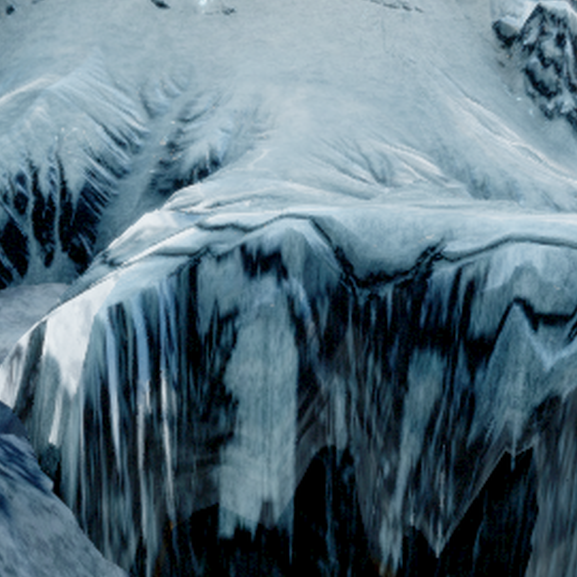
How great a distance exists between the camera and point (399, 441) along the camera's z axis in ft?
5.35

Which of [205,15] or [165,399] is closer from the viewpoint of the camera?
[165,399]

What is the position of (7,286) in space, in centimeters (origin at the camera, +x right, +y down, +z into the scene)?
(-99, 0, 271)

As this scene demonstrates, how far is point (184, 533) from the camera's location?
66.0 inches

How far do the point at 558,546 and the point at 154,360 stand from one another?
3.34 ft

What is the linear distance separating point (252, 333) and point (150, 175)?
5.58 ft

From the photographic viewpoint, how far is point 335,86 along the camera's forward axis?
3.84 m

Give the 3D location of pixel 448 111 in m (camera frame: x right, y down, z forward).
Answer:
(0.93, -1.01, 3.82)

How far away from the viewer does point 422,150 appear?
3410mm

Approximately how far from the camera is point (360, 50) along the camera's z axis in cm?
422

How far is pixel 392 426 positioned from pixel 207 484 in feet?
1.52

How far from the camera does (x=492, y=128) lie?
3.86 metres

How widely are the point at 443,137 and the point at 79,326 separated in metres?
2.44

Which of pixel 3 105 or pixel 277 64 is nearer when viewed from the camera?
pixel 3 105

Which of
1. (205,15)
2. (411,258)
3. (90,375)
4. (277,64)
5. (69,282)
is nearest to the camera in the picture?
(90,375)

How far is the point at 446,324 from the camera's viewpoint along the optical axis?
1.57 m

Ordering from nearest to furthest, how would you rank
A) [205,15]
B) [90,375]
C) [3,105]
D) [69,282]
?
[90,375], [69,282], [3,105], [205,15]

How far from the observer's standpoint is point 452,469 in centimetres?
162

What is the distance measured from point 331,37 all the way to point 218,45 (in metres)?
0.69

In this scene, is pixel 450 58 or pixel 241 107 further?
pixel 450 58

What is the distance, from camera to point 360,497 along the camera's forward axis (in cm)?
166

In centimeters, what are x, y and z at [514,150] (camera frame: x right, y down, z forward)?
(125, -76, 360)

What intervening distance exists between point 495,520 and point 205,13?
3728mm
